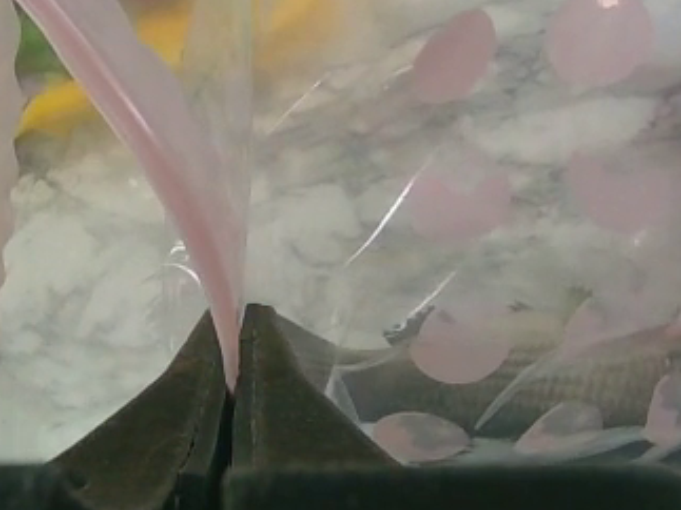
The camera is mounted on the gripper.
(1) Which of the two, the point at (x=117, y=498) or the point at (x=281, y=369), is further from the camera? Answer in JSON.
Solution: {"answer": "point at (x=281, y=369)"}
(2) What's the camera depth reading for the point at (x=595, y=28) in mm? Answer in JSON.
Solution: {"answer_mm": 360}
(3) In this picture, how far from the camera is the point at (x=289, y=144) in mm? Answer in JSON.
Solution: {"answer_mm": 374}
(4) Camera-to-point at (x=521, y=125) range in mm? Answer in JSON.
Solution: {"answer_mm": 369}
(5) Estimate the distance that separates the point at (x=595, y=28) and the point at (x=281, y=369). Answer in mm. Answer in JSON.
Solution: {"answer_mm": 296}
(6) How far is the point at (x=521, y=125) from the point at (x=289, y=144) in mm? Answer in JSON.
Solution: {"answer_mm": 103}
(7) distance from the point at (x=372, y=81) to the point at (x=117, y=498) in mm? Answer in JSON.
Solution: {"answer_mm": 325}
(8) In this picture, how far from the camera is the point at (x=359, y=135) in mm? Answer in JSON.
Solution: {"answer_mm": 379}
